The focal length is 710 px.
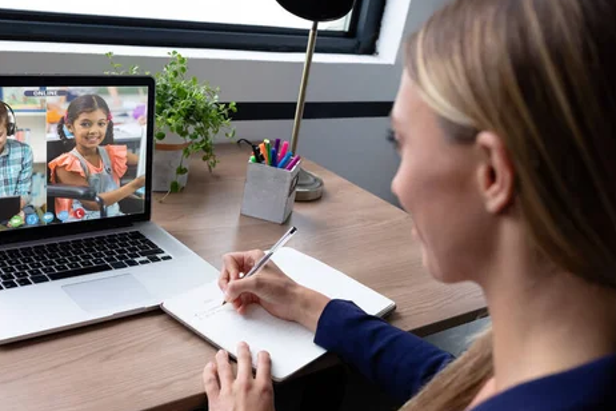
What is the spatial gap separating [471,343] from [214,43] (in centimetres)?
115

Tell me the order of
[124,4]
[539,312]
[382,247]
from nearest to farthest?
1. [539,312]
2. [382,247]
3. [124,4]

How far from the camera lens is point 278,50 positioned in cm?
183

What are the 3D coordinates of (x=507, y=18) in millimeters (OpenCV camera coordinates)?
(147, -138, 519)

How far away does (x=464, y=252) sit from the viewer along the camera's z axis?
0.60m

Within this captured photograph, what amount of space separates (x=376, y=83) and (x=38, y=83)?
113 cm

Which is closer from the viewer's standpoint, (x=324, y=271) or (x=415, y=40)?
(x=415, y=40)

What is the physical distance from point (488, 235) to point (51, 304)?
1.94 ft

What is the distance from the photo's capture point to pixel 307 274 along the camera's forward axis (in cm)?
112

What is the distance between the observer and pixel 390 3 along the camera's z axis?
6.56 ft

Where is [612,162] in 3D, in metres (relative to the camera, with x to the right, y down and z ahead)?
(0.22, -0.03, 0.51)

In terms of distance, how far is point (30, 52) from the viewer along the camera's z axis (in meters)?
1.37

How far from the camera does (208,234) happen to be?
4.00 feet

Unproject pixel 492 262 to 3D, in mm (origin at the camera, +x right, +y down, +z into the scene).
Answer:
(154, 47, 590)

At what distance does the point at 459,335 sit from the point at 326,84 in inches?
29.4

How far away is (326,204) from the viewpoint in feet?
4.79

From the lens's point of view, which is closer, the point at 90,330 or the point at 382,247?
the point at 90,330

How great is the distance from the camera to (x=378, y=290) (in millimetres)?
1120

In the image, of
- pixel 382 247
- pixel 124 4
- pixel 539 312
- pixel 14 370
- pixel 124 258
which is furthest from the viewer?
pixel 124 4

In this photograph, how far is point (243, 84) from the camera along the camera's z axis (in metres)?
1.68

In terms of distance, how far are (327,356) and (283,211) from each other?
0.42 metres

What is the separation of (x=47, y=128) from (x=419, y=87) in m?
0.65

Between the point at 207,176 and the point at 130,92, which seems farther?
the point at 207,176
